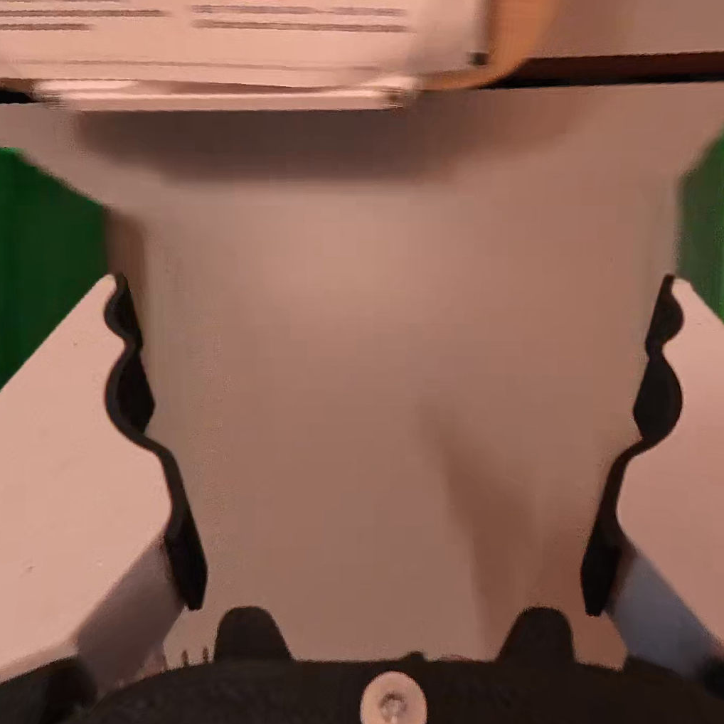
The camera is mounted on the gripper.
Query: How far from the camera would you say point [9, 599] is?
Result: 7 cm.
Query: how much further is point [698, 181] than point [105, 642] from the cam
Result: 26 cm.
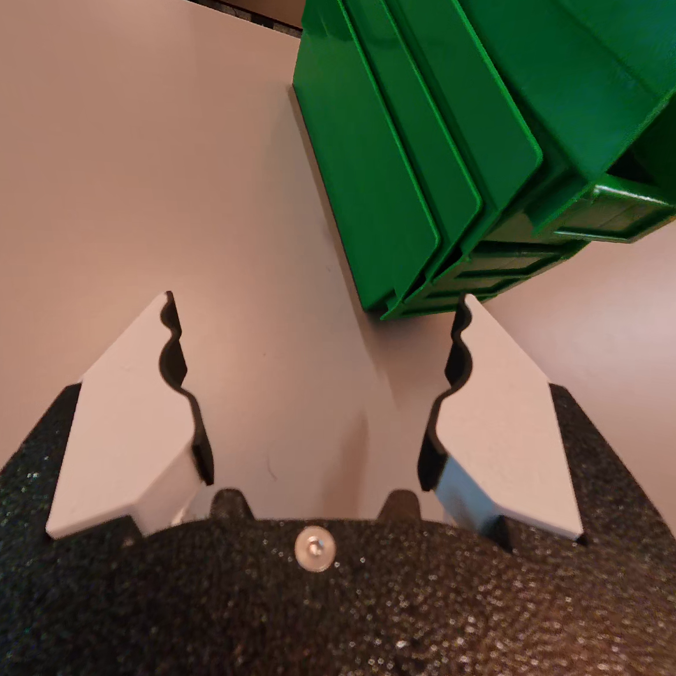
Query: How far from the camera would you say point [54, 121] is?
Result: 21 cm.
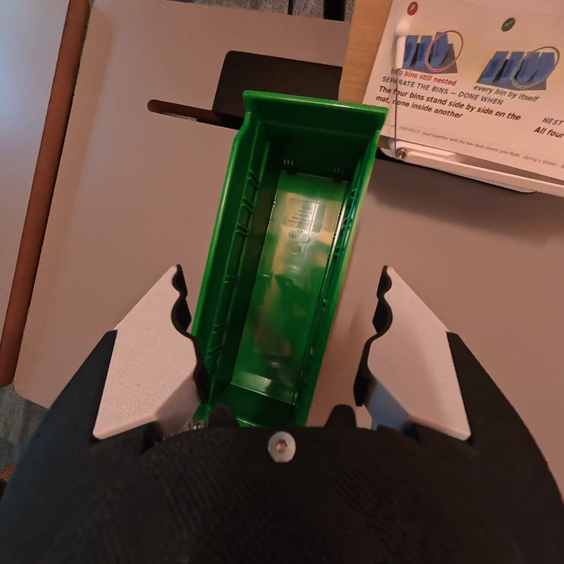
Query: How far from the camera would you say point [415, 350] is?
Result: 8 cm.
